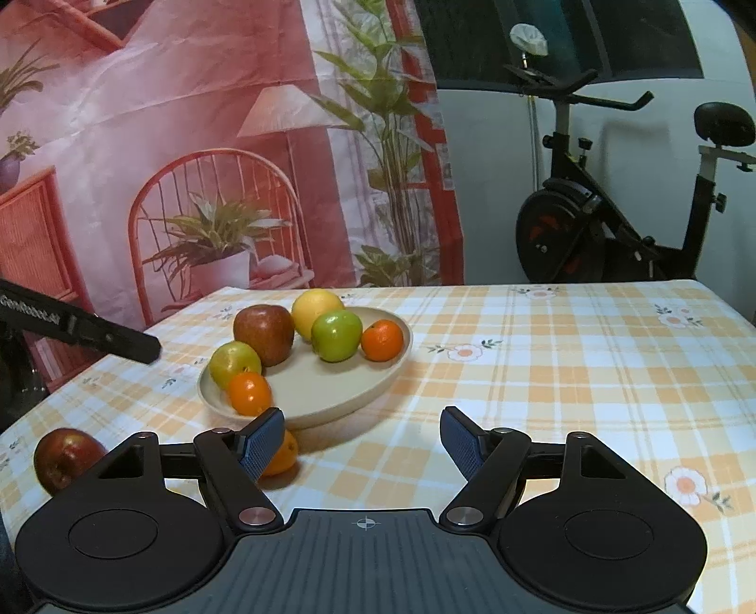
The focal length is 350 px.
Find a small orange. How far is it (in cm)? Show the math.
Pixel: (382, 342)
Endpoints: (363, 351), (401, 330)
Apparent size = √((401 − 363)² + (351 − 330)²) = 43 px
True size ≈ 3.7 cm
Depth = focal length × true size ÷ apparent size = 350 × 3.7 ÷ 43 = 30.1 cm
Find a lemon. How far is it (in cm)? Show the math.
Pixel: (316, 301)
Endpoints: (295, 327), (332, 292)
Apparent size = √((332 − 295)² + (327 − 292)²) = 51 px
True size ≈ 5.1 cm
Depth = focal length × true size ÷ apparent size = 350 × 5.1 ÷ 51 = 35.0 cm
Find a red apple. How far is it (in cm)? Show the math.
Pixel: (263, 327)
Endpoints: (244, 308), (290, 351)
Apparent size = √((290 − 244)² + (351 − 308)²) = 63 px
True size ≈ 6.2 cm
Depth = focal length × true size ÷ apparent size = 350 × 6.2 ÷ 63 = 34.4 cm
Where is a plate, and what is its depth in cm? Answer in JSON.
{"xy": [313, 391], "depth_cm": 28.9}
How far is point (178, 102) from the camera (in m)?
0.578
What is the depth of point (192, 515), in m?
0.051
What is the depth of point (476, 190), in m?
1.418
